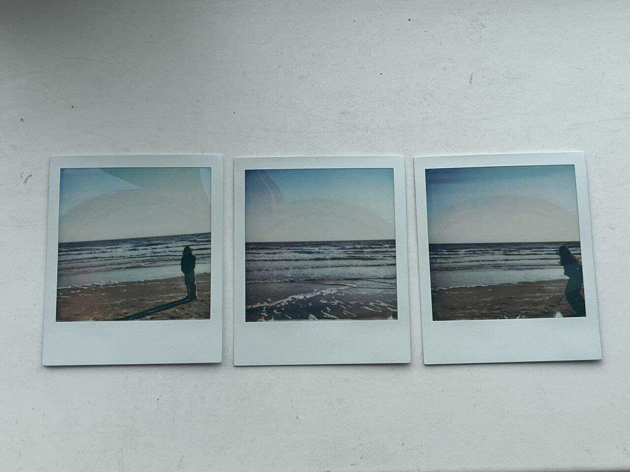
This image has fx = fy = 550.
[request] Based on this photo, what's the distance between the white polaroid frame at (510,330) and the photo of ocean at (321,280) (m)?
[reply] approximately 0.100 meters
[request] The photo of ocean at (321,280) is how far from the camera (m)?
[reply] approximately 0.283 meters
[request] Checking: how far is the white polaroid frame at (510,330) from my camera right now (m)?
[reply] approximately 0.280 meters
[request] Quick check: how far is the polaroid photo at (505,258) from point (146,329) (m)?
[reply] approximately 0.187 meters
[request] How far back from the lens is the polaroid photo at (505,258) (m)?
[reply] approximately 0.284 meters
[request] distance camera point (146,329)
(in m)
[reply] approximately 0.280 meters
